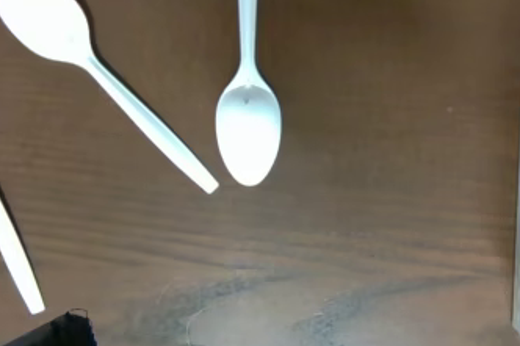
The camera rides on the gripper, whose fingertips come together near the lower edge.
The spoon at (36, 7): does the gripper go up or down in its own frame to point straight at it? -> Up
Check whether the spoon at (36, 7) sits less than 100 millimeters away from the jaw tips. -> No
